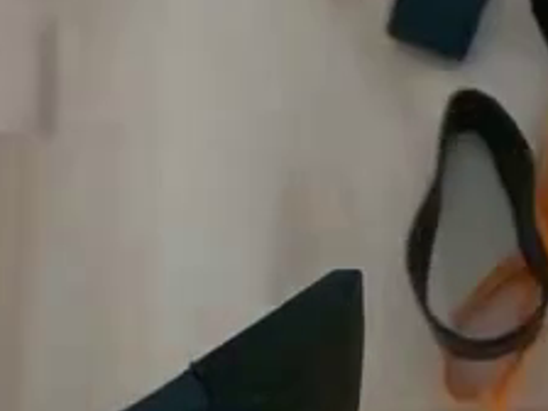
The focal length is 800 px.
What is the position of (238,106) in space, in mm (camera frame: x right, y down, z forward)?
(-7, -23, 186)

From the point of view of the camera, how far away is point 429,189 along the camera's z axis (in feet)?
0.57

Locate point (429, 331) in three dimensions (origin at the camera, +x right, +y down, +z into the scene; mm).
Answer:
(33, 27, 167)

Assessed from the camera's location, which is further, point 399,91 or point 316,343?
point 399,91

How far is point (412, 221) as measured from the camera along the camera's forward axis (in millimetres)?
172

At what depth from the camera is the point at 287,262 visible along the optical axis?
0.581 ft

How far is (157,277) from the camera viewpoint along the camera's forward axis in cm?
18.3

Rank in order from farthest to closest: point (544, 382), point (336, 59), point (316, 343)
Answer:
point (336, 59) > point (544, 382) > point (316, 343)

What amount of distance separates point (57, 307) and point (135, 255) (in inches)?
0.77

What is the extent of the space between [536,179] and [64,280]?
10.5 cm

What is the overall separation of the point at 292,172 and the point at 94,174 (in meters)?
0.04

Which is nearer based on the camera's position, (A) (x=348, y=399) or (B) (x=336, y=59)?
(A) (x=348, y=399)

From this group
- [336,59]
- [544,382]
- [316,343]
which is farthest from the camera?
[336,59]

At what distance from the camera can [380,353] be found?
6.65 inches

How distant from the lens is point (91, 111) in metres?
0.19

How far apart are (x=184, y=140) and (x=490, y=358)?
0.274 ft

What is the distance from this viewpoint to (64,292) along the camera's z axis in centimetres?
18.6

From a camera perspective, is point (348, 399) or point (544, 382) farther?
point (544, 382)

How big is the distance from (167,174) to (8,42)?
0.170 ft

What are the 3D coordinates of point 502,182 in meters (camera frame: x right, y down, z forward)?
(0.051, -0.005, 0.170)

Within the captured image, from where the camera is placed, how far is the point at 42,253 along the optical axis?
0.621 ft

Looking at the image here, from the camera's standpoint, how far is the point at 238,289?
178mm

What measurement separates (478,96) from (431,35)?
0.02 meters
